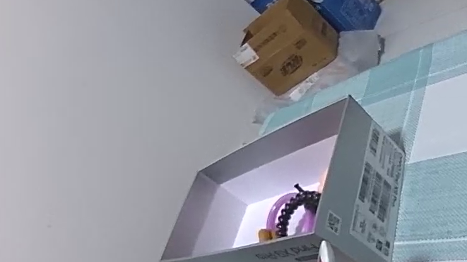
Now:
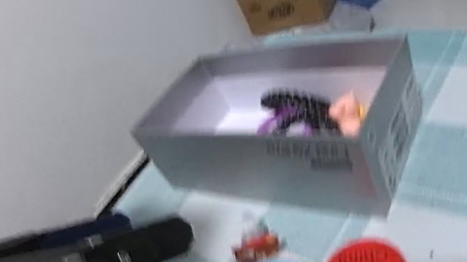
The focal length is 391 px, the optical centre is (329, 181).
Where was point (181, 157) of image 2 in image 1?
out of view
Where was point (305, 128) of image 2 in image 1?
[304, 212]
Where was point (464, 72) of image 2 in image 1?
[438, 89]
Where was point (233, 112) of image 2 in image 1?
[249, 205]
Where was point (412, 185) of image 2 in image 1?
[406, 239]
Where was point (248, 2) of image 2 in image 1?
[258, 67]
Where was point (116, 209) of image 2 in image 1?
out of view
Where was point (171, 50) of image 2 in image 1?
[207, 139]
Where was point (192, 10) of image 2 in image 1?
[211, 95]
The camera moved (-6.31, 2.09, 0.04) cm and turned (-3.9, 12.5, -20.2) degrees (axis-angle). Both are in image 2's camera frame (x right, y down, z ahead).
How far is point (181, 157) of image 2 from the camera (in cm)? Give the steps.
Match in image 1: out of view, so can't triangulate
Depth by eye ~ 24.8 cm
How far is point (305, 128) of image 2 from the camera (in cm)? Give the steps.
Match in image 1: (304, 212)
Lens distortion: small
Without the rotation = (304, 212) rotated by (3.9, -12.5, 20.2) degrees = (213, 160)
Shift in x = 213 - 305 = -92 px
Pixels from centre = 213 - 329 = -116 px
Depth = (focal length * move right - pixels from centre * move ahead) / shift = (391 * (-6.31) - (-116) * 0.04) / (-92) = (-2467.21 - (-4.64)) / (-92) = -2462.57 / (-92) = 26.8 cm
